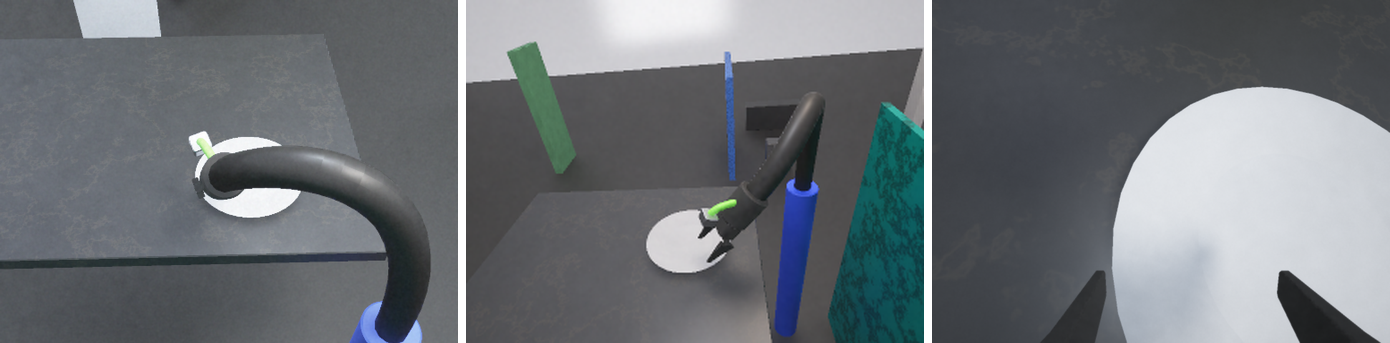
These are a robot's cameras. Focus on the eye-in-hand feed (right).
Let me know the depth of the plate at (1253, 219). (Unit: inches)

6.2

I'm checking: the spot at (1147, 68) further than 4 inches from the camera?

Yes

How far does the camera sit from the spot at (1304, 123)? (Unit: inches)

7.2

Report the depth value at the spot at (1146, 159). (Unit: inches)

6.0

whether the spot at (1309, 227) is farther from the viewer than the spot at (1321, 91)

No

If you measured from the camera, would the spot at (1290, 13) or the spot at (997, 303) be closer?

spot at (997, 303)

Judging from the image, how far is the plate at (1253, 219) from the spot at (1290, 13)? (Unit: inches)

8.3

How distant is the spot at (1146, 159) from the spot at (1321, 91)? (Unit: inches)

6.3

